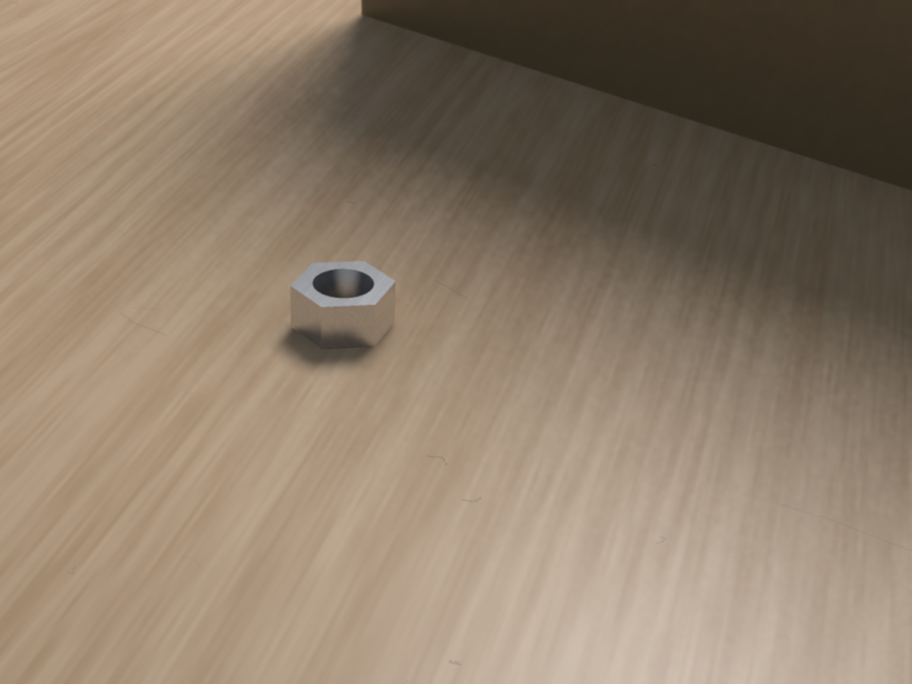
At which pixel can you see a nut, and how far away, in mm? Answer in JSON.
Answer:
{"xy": [343, 304], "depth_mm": 308}

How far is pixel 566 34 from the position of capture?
446 mm

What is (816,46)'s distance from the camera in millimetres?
397

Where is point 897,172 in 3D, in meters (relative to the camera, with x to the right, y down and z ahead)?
(0.116, -0.044, 0.396)

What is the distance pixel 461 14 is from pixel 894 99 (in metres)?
0.14

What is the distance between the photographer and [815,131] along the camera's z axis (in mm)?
406

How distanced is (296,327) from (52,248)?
6.7cm

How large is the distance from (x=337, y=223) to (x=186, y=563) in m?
0.13

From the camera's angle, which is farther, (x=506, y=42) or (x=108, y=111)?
(x=506, y=42)

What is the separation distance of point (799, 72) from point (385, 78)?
0.398 feet

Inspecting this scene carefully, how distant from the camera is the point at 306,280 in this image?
316mm

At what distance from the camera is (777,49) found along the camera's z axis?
40.5 cm

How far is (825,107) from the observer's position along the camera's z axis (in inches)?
15.82

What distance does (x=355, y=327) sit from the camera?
0.31 metres

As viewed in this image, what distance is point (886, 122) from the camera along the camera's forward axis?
0.39 meters

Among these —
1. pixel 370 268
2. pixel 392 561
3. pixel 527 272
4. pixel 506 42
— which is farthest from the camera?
pixel 506 42

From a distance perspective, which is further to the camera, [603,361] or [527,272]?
[527,272]

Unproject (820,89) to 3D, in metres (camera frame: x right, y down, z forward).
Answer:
(0.097, -0.067, 0.401)
